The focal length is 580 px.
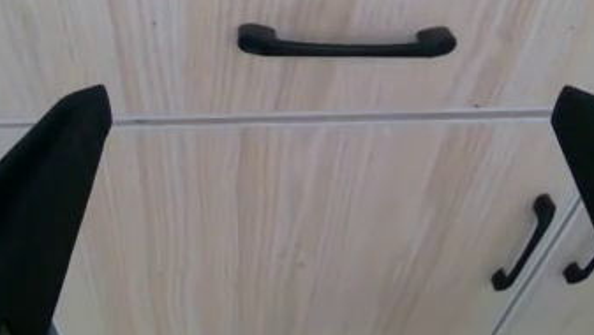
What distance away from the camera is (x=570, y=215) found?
0.513 m

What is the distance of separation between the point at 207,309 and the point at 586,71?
38.6cm

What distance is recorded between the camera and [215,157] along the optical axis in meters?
0.418

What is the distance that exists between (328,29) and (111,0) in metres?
0.126

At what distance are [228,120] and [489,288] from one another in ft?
1.121

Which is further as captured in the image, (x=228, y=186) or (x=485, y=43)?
(x=228, y=186)

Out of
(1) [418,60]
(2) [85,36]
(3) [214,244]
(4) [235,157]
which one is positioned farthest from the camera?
(3) [214,244]

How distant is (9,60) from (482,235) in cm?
39.7

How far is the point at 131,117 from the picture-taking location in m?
0.383

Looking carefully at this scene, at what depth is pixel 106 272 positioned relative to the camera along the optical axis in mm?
509

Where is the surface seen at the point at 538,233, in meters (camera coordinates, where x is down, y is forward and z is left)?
(0.056, 0.510, -0.209)

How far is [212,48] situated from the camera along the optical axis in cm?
35.0

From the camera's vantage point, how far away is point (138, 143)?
401mm

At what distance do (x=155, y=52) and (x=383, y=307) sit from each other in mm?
366

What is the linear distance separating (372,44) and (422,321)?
1.230ft

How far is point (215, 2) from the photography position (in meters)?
0.328

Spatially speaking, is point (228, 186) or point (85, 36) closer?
point (85, 36)

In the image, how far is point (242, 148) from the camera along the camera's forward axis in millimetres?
413

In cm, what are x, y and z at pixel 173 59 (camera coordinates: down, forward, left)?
(-6.6, 35.3, 7.4)

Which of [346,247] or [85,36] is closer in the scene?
[85,36]

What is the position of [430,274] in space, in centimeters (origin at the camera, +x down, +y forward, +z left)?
(9.9, 55.9, -12.7)

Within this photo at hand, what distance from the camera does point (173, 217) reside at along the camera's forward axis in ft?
1.519

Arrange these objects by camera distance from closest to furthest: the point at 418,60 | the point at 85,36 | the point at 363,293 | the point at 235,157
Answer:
1. the point at 85,36
2. the point at 418,60
3. the point at 235,157
4. the point at 363,293
